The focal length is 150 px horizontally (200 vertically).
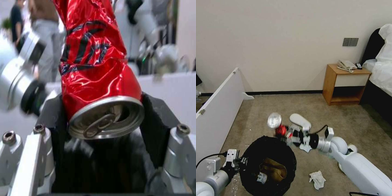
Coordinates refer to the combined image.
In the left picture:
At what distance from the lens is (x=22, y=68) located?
30.2cm

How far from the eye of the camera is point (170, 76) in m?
0.651

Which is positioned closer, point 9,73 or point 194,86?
point 9,73

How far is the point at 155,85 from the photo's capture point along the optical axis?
650mm

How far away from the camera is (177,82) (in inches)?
25.94

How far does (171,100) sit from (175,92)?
32mm

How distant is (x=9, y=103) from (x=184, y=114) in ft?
2.324

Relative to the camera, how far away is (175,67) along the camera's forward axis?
0.648 metres

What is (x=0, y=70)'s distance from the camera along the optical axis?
294 mm

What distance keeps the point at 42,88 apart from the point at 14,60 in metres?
0.075

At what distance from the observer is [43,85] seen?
0.321 metres

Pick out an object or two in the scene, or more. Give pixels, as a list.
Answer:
- can (95,66)

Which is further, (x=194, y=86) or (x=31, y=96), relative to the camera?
(x=194, y=86)

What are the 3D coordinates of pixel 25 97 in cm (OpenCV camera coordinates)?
(-15.4, 0.0, 29.6)

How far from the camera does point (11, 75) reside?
29.5 cm

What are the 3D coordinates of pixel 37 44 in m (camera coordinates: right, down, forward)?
(-0.131, -0.086, 0.301)

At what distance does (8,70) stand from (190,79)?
2.303 ft
